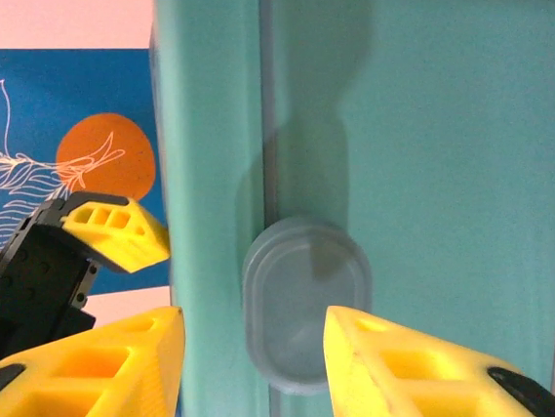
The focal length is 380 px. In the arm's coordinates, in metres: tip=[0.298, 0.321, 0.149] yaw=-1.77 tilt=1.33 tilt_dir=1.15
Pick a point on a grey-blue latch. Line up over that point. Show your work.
Grey-blue latch: pixel (305, 296)
Spot straight below the gripper: (371, 308)
Offset right in the picture ≈ -0.006 m
Offset up in the picture ≈ 0.003 m
Picture right, in the arm's axes = (cos(yaw), sin(yaw)) = (cos(-1.77), sin(-1.77)) = (-0.198, -0.980)
Picture up, in the arm's axes = (-sin(yaw), cos(yaw)) = (0.980, -0.198)
Move = offset right * picture right + offset up * picture up = -0.006 * (-0.198, -0.980) + 0.003 * (0.980, -0.198) = (0.004, 0.005) m
New position = tip + move = (0.298, 0.321) + (0.004, 0.005) = (0.302, 0.326) m
Distance to move = sqrt(0.004^2 + 0.005^2) = 0.006 m
Lined up before moving (within 0.02 m)? 0.006 < 0.02, so yes
